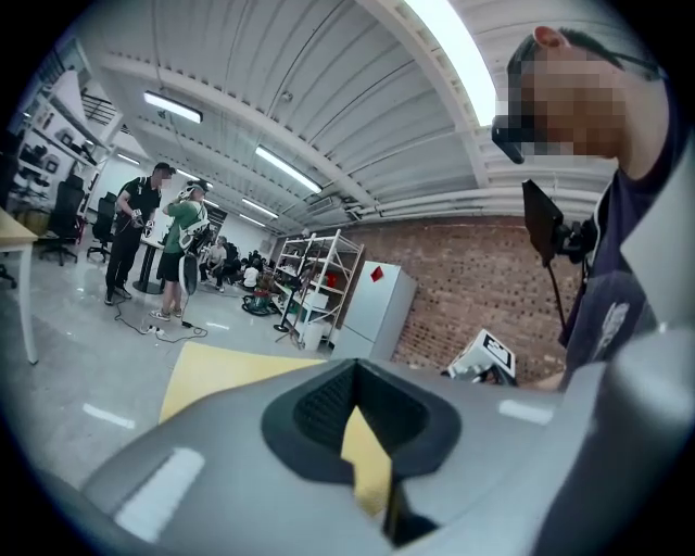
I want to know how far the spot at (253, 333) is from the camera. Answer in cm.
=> The picture puts the spot at (253, 333) at a depth of 210 centimetres.
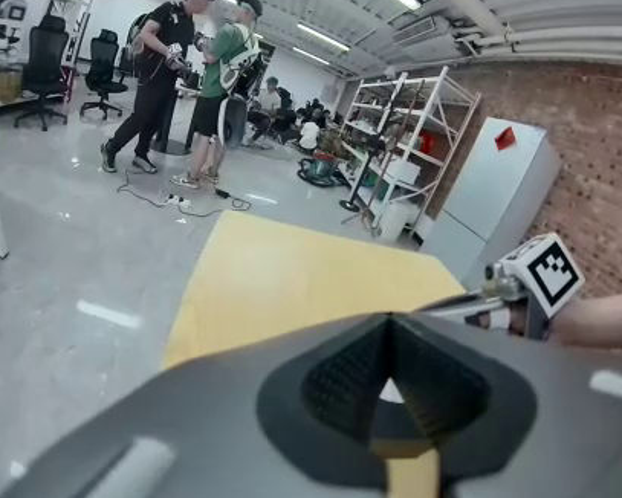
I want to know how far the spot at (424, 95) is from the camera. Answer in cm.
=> The picture puts the spot at (424, 95) at a depth of 238 centimetres.
